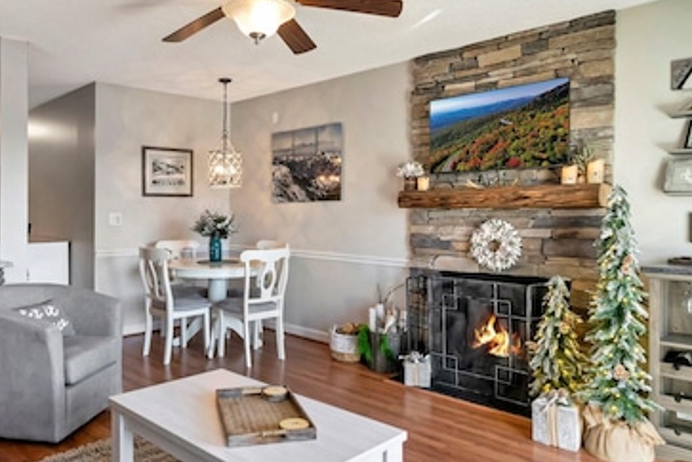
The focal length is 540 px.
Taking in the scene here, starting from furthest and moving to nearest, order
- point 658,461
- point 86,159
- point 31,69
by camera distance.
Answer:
point 86,159, point 31,69, point 658,461

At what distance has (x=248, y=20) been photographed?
95.1 inches

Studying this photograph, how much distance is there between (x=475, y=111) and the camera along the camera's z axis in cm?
405

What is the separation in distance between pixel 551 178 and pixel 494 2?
1.21 m

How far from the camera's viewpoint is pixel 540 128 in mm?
3762

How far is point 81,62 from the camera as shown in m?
4.10

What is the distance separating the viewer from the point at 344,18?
11.0ft

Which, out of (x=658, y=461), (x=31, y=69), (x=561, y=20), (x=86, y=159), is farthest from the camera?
(x=86, y=159)

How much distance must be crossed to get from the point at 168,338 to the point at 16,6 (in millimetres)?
2624

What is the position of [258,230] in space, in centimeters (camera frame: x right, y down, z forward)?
(-98, -1, 575)

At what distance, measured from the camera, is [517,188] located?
3.72m

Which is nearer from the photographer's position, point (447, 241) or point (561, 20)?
point (561, 20)

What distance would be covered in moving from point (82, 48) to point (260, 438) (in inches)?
131

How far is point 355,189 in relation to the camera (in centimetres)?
486

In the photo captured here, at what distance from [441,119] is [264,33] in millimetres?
2071

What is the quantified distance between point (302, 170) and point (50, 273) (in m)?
2.69

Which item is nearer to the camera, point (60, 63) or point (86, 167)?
point (60, 63)

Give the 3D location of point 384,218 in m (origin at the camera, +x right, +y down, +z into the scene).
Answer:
(0.30, -0.11, 4.67)

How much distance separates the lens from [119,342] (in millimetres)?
3172

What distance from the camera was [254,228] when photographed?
5789 millimetres

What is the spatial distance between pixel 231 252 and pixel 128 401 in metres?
3.93

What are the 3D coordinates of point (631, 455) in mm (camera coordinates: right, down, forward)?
(1404, 1120, 2932)

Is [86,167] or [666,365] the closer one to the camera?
[666,365]
